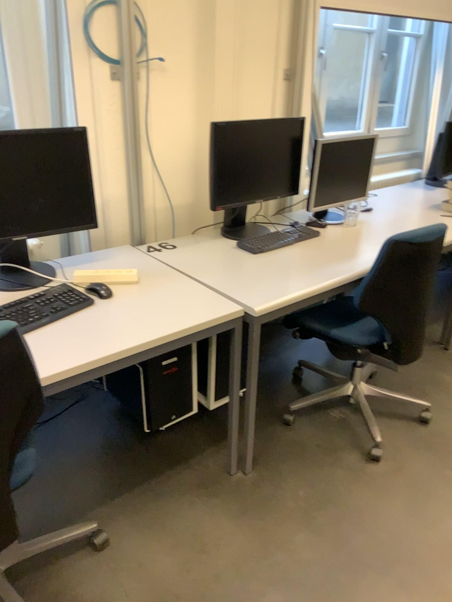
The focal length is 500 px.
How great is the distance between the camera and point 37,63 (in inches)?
91.7

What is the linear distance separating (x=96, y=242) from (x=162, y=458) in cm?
103

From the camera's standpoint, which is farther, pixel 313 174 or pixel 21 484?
pixel 313 174

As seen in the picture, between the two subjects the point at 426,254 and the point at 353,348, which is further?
the point at 353,348

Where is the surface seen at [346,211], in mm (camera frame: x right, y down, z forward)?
(673, -461, 2770)

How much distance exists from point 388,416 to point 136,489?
3.95 feet

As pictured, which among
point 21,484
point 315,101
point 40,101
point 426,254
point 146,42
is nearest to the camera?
point 21,484

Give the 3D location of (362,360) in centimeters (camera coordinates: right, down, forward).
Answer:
(61, 29, 222)

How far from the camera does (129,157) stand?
2.14 m

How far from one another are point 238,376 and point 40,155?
111 centimetres

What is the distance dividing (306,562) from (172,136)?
1802 mm

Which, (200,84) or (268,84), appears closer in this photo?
(200,84)

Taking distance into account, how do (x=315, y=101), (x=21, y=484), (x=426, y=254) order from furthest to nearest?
1. (x=315, y=101)
2. (x=426, y=254)
3. (x=21, y=484)

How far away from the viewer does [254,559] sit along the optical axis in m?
1.63

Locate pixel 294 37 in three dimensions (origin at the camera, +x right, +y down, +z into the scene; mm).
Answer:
(349, -1295, 2510)

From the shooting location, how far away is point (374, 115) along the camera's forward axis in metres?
3.95

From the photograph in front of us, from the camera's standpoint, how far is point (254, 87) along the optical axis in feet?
8.10

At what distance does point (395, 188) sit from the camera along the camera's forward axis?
3525 millimetres

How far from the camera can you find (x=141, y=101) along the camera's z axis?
211cm

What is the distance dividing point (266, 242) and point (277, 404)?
0.77 meters

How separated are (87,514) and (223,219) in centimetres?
136

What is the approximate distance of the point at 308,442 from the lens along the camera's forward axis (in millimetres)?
2143

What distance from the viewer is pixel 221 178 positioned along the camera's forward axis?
2.13 m
